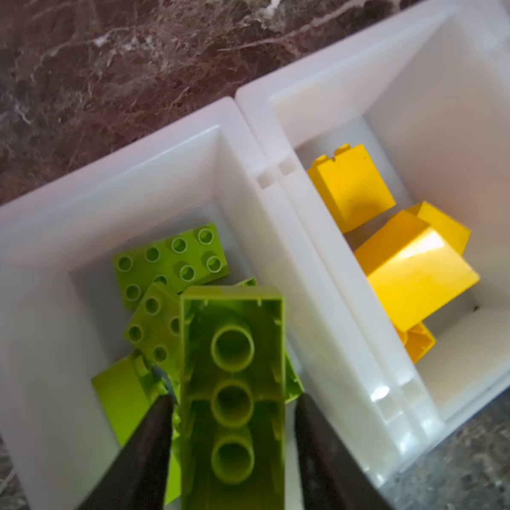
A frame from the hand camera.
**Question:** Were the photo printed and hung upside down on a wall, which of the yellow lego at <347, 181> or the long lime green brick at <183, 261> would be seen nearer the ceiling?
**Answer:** the long lime green brick

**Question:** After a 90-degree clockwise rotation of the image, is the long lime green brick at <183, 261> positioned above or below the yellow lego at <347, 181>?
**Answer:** above

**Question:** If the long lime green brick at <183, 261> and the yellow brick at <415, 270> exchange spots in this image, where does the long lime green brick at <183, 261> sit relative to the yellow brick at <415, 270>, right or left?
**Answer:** right

